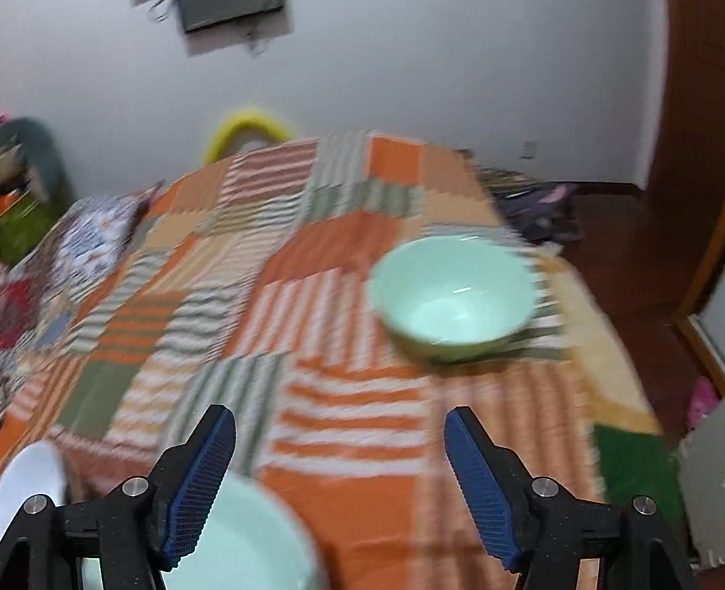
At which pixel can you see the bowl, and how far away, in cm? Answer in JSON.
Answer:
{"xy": [456, 296], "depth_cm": 36.3}

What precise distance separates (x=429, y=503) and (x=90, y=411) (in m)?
0.36

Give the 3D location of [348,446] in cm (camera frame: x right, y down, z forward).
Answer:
(-0.9, 11.2, 25.9)

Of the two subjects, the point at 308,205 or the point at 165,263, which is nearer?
the point at 165,263

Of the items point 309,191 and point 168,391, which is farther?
point 309,191

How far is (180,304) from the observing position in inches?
16.67

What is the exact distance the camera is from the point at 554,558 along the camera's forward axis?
0.05 metres

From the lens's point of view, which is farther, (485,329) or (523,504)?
(485,329)

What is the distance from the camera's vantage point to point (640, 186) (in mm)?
1715

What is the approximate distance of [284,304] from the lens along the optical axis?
377mm

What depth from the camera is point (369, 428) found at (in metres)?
0.27

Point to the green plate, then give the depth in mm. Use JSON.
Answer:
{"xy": [240, 578], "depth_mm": 177}

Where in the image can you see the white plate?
(24,488)

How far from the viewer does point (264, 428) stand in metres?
0.27

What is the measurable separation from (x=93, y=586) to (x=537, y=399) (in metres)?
0.38

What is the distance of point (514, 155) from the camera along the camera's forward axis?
161.4cm

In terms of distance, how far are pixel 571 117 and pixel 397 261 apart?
1.75m

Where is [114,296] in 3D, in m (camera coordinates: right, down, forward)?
(-0.377, -0.004, 0.475)

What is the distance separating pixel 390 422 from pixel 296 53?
56.20 inches

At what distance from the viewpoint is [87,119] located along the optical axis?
1.16m
